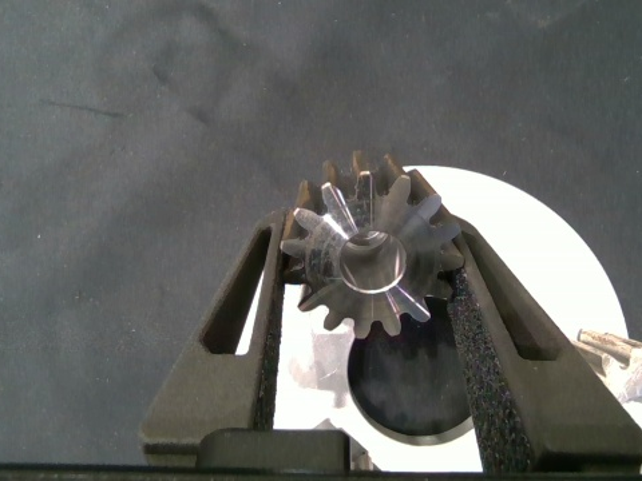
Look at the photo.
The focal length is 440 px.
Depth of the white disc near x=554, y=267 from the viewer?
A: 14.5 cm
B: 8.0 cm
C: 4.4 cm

A

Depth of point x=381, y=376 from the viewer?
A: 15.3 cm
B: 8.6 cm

A

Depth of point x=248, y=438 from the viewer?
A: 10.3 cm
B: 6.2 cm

B

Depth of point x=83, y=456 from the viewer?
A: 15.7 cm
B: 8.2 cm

A

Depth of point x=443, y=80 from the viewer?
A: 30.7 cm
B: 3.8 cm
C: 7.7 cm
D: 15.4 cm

D

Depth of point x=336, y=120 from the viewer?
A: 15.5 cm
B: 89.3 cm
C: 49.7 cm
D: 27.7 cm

A

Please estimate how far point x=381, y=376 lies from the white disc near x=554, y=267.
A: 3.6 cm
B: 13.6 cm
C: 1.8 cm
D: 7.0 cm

D

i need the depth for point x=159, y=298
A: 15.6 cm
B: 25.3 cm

A

